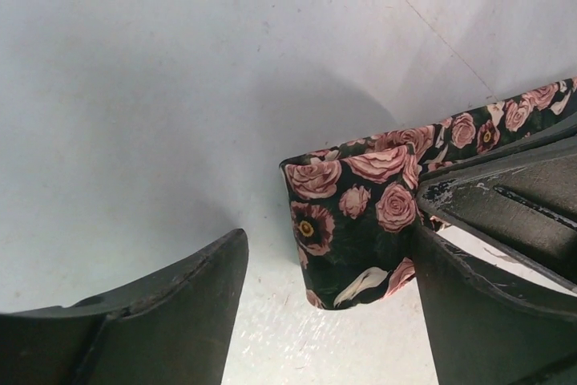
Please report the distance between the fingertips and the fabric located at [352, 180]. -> 34 millimetres.
